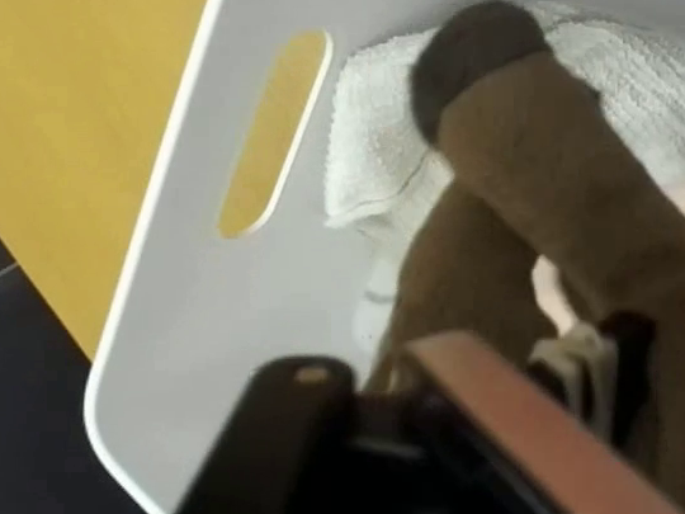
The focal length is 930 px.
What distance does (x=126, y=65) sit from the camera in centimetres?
62.1

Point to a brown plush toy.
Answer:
(577, 160)

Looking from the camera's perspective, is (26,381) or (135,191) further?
(26,381)

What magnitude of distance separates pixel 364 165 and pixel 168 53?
0.757ft

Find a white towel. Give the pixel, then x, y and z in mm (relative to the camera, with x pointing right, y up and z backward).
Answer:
[655,97], at (118, 61, -338)

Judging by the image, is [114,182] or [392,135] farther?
[114,182]

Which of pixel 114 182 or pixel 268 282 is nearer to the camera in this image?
pixel 268 282

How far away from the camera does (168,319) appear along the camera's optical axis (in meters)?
0.411

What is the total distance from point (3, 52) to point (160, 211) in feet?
1.285

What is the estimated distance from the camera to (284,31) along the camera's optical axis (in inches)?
13.99

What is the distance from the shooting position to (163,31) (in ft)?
1.948

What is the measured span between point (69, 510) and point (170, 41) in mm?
360

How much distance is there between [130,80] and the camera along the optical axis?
0.622 meters

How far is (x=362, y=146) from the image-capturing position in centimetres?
40.8

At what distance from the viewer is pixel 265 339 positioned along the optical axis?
0.465m

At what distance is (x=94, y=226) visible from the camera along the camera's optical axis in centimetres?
67.0

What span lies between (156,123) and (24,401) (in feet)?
0.819

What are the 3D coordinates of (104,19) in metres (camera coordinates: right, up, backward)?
(-0.149, 0.153, -0.627)

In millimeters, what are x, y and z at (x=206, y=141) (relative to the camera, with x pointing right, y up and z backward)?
(-50, 44, -364)
